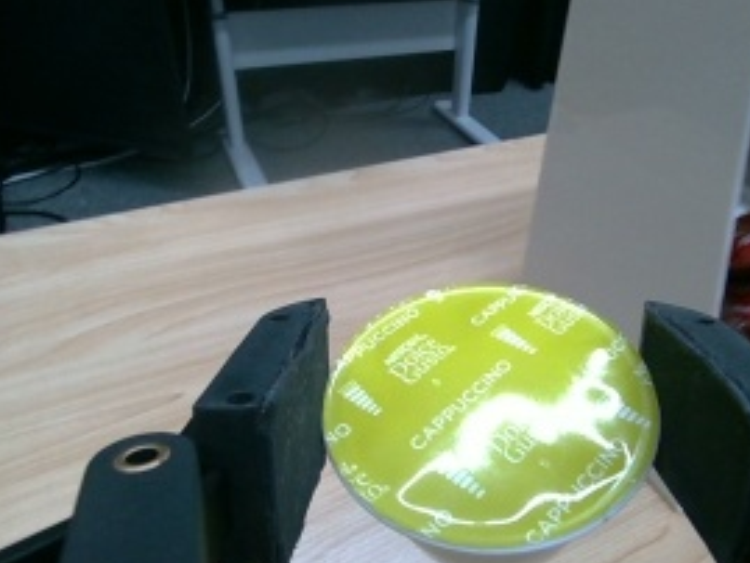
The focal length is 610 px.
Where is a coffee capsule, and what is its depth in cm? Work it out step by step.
Position in the image: (494, 413)
Opposite edges: (322, 419), (659, 419)
Size in pixels = 659 - 322 = 337 px
Real size ≈ 4.8 cm
Depth = focal length · real size / size in pixels = 610 · 4.8 / 337 = 8.7 cm
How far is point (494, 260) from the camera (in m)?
0.382
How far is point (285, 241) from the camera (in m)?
0.384
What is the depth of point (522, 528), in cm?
7.4
